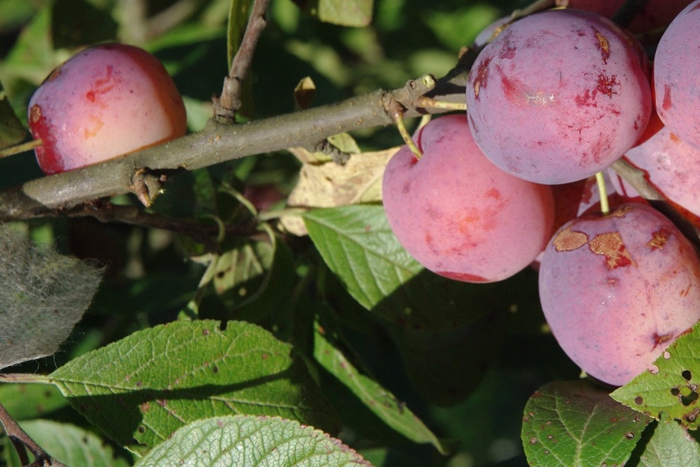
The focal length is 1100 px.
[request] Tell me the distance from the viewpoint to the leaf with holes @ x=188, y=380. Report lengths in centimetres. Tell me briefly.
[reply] Close to 25.0 centimetres.
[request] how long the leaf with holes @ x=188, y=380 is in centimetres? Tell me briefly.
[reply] Looks like 5.8 centimetres.
